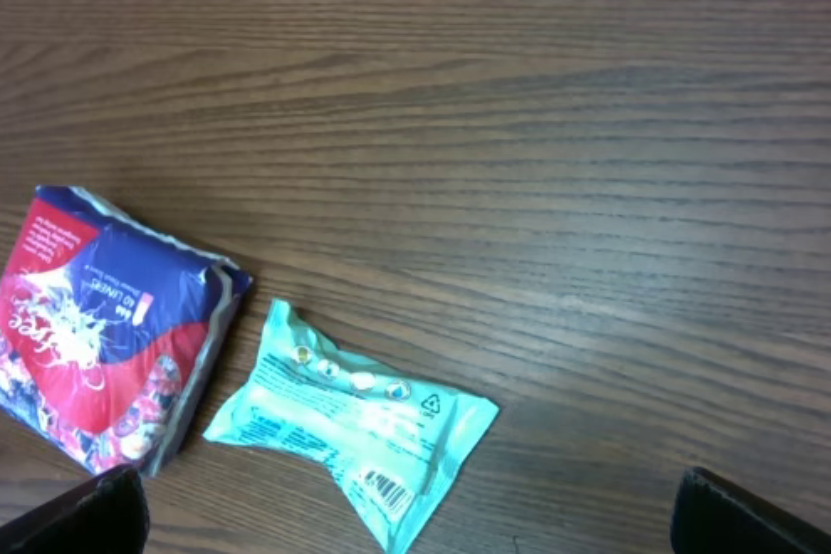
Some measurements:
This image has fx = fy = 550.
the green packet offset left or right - Left: 39 mm
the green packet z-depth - 263 mm
